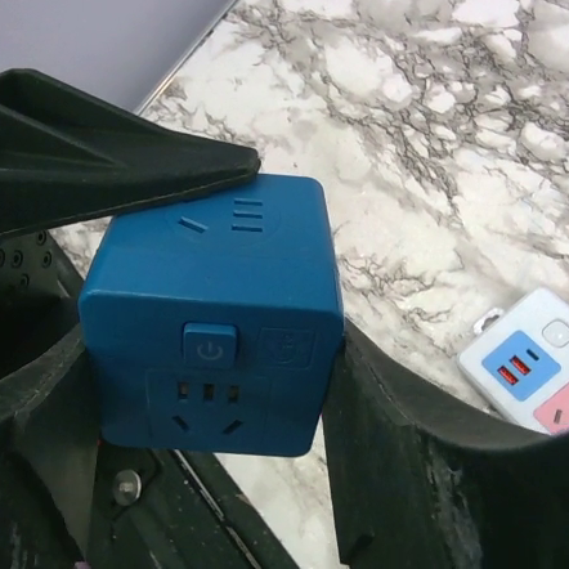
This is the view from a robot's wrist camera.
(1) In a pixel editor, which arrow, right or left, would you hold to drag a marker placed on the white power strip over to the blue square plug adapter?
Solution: left
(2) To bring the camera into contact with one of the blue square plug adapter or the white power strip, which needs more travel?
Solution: the white power strip
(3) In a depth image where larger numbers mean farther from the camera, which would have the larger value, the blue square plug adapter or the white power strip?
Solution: the white power strip
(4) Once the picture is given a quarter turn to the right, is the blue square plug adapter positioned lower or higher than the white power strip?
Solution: higher
